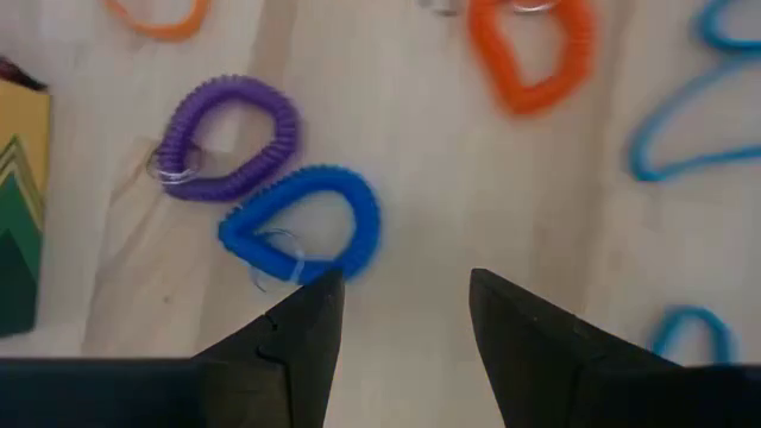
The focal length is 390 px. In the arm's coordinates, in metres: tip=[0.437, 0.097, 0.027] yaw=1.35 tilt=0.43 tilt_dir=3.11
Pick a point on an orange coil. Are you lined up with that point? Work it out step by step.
Orange coil: pixel (527, 100)
Going straight down, the gripper lands at: (414, 271)
Gap right in the picture ≈ 0.042 m
Gap up in the picture ≈ 0.064 m
Picture right, in the arm's axes = (cos(yaw), sin(yaw)) = (cos(1.35), sin(1.35)) = (0.219, 0.976)
Picture up, in the arm's axes = (-sin(yaw), cos(yaw)) = (-0.976, 0.219)
Move = gap right · picture right + gap up · picture up = 0.042 · (0.219, 0.976) + 0.064 · (-0.976, 0.219) = (-0.053, 0.055) m
Goal = tip + move = (0.437, 0.097) + (-0.053, 0.055) = (0.384, 0.152) m
Distance to move = √((-0.053)² + 0.055²) = 0.076 m
Lined up (within 0.02 m)? 0.076 ≥ 0.02, so no
